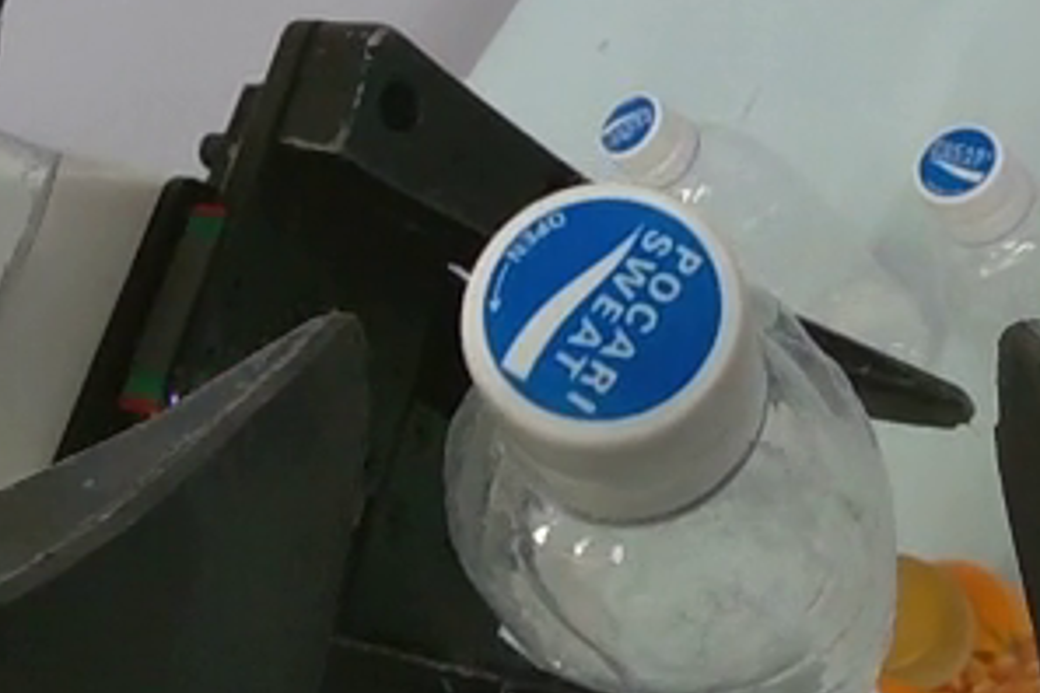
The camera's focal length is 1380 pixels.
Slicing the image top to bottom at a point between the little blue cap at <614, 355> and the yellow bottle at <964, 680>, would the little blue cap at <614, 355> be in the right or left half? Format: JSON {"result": "left"}
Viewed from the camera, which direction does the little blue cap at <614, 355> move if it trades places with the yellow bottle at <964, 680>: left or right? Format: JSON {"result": "right"}
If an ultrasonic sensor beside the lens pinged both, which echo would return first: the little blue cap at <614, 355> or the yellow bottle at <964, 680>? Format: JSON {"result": "the little blue cap"}
